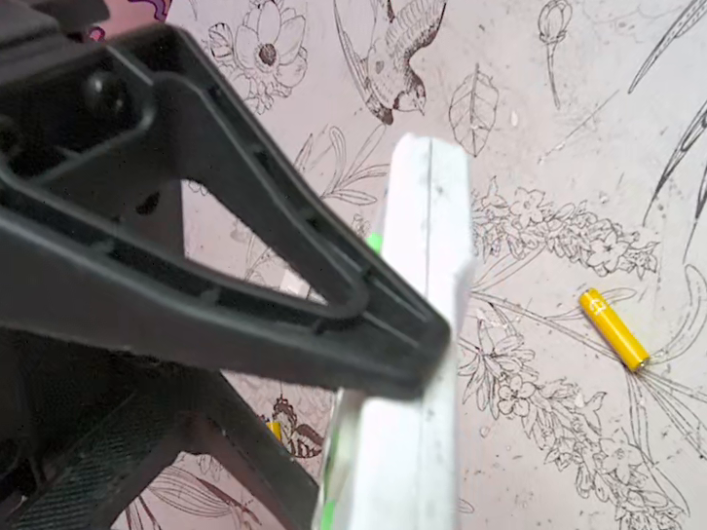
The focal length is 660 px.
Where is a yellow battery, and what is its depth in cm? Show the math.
Location: (605, 319)
Opposite edges: (584, 292), (642, 365)
Apparent size = √((642 - 584)² + (365 - 292)²) = 93 px
Physical size ≈ 4.3 cm
Distance from the camera = focal length · physical size / apparent size = 660 · 4.3 / 93 = 30.5 cm
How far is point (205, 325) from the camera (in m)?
0.09
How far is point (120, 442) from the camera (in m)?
0.15
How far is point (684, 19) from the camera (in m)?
0.31
